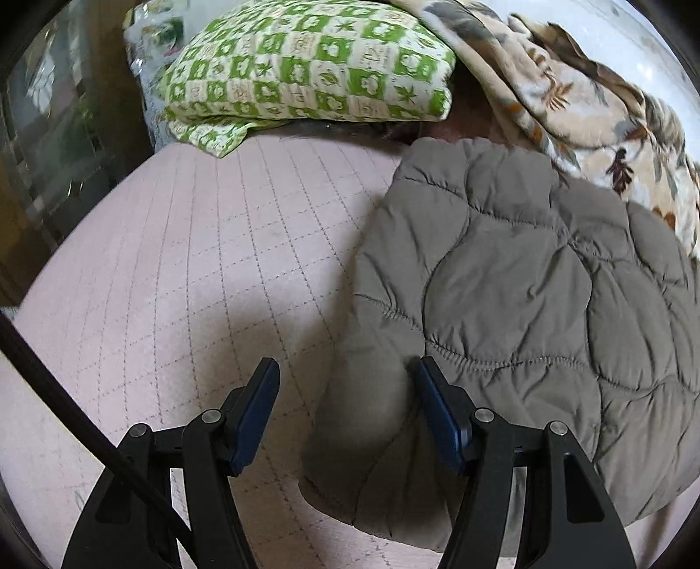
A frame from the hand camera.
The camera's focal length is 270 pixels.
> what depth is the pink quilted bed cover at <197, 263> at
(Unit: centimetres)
Approx. 22.5 cm.
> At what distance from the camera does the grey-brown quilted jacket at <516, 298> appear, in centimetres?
Approx. 10.7 cm.
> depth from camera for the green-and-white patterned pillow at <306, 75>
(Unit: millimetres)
Approx. 248 mm.
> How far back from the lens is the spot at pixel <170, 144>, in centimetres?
Approx. 40.2 cm.
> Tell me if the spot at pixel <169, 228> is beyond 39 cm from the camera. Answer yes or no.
No.
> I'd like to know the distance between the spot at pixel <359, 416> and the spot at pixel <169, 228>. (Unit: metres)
Approx. 0.290 m.
